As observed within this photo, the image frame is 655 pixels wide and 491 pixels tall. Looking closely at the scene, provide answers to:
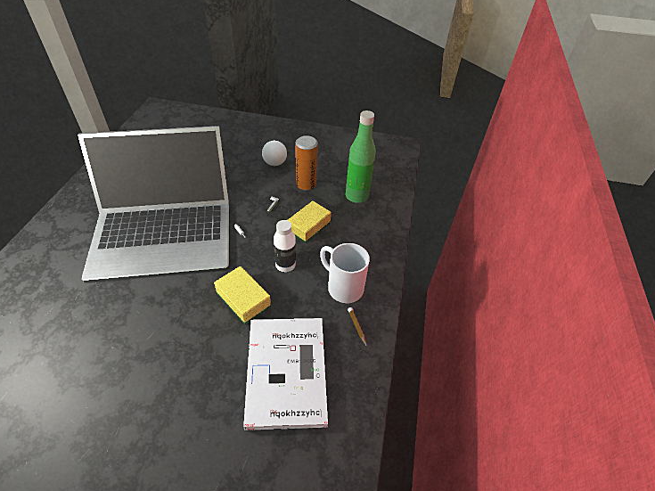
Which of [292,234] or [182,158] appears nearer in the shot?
[292,234]

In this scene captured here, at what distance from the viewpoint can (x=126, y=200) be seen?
3.272ft

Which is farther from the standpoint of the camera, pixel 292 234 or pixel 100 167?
pixel 100 167

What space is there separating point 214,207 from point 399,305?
0.493m

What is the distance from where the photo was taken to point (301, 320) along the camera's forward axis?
828 mm

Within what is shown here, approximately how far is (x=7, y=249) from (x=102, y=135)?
327 mm

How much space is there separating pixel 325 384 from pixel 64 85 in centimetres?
195.4

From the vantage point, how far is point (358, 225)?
40.38 inches

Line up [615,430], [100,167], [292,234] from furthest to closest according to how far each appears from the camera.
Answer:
1. [100,167]
2. [292,234]
3. [615,430]

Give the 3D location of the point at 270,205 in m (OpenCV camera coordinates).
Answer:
(-0.141, -0.099, 1.059)

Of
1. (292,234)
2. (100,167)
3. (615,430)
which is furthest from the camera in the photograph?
(100,167)

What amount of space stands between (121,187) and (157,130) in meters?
0.162

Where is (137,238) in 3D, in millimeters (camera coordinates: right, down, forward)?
(-425, -16, 951)

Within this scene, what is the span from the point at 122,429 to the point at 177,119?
911mm

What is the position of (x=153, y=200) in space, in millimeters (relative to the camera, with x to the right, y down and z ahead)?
(-412, -105, 1008)

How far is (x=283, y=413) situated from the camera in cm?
71.0

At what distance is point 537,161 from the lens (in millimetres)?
750

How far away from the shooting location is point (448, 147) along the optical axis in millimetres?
2484

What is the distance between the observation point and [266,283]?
0.901 meters

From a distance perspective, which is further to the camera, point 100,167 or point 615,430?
point 100,167

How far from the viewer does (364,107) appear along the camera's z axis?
273.4cm

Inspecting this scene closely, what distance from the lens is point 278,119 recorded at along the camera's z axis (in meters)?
1.310

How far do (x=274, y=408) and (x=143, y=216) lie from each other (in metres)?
0.558
